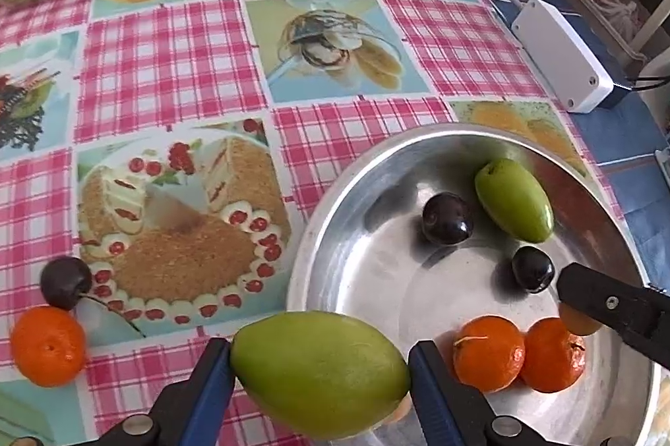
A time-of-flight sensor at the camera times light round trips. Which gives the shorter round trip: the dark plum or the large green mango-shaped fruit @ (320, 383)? The large green mango-shaped fruit.
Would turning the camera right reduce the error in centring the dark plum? No.
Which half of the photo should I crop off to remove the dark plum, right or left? Left.
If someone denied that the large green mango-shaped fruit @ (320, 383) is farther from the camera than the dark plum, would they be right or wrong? Right.
